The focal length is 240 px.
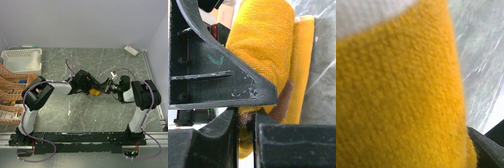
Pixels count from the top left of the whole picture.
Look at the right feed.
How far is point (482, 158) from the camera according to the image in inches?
4.08

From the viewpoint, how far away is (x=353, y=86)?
2.13 inches

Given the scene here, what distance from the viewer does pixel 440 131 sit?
0.227 ft

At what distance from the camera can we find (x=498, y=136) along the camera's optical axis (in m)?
0.169

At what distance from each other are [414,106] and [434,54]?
0.014 m

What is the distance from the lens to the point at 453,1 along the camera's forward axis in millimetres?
204

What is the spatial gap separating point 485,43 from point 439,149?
26.1 cm

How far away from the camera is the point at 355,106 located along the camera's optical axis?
0.055 meters

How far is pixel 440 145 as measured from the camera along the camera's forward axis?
0.232 feet

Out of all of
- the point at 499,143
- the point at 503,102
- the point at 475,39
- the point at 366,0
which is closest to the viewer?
the point at 366,0

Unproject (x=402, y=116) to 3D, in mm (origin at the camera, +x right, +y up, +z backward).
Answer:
(-4, -8, -61)

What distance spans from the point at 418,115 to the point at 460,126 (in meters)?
0.021

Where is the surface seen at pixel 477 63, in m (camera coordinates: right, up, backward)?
(0.073, 0.026, -0.315)

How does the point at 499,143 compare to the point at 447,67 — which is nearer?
the point at 447,67

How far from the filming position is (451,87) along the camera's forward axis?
0.231 feet
